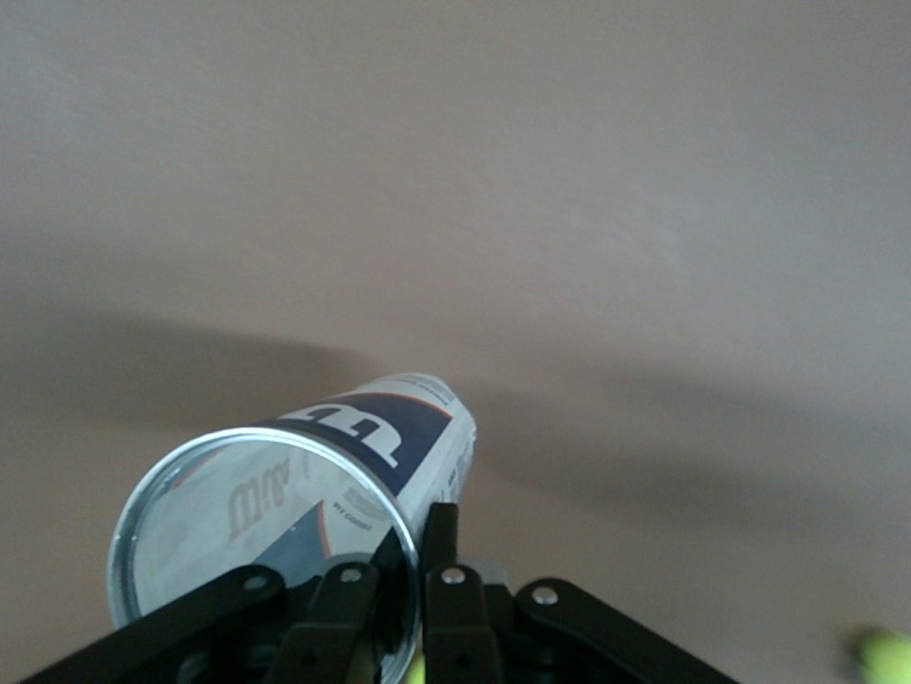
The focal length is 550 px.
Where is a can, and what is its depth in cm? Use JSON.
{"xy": [299, 492], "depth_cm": 19.8}
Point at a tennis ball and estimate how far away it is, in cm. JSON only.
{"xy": [884, 654], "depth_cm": 54.5}
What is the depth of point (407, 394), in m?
0.22
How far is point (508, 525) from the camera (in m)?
0.47
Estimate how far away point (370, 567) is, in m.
0.12
